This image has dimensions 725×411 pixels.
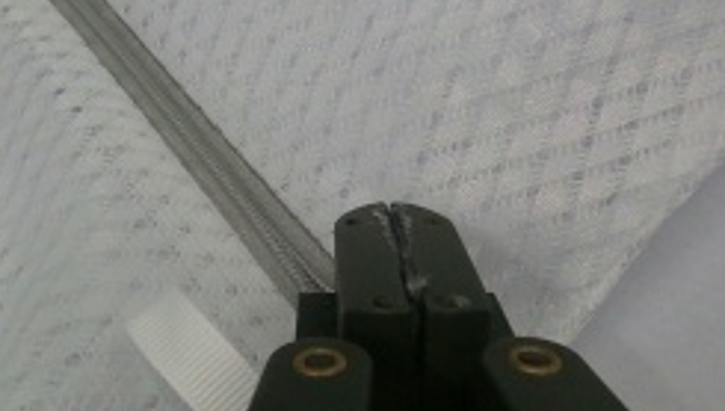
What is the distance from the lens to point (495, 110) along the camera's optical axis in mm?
121

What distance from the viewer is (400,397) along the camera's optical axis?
7.5 cm

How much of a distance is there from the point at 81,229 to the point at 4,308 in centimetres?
1.8

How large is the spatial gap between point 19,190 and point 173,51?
0.160ft

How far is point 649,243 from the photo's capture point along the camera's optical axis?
11.4 cm

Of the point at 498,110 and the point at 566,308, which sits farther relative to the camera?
the point at 498,110

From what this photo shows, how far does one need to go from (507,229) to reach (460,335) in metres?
0.033

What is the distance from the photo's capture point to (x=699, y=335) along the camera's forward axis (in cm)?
10.6

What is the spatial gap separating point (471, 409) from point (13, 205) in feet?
0.317

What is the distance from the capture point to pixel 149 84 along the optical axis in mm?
147

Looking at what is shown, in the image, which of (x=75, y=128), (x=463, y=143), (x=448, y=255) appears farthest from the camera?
(x=75, y=128)

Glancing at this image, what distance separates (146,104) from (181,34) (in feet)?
0.073

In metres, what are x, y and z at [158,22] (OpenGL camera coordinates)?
(-0.049, 0.044, -0.157)

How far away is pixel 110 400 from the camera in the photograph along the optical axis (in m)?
0.092

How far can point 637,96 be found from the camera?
0.378ft

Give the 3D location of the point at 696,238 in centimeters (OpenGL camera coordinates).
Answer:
(5.9, -0.6, -11.4)

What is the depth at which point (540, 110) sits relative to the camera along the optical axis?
0.383 feet

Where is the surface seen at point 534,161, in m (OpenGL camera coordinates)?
(0.027, 0.007, -0.103)

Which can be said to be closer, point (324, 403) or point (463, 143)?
point (324, 403)

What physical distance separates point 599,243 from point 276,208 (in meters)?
0.056

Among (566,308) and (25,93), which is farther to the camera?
(25,93)

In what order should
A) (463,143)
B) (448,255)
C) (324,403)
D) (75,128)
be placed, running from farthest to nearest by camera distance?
(75,128) → (463,143) → (448,255) → (324,403)

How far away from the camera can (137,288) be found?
10.3cm
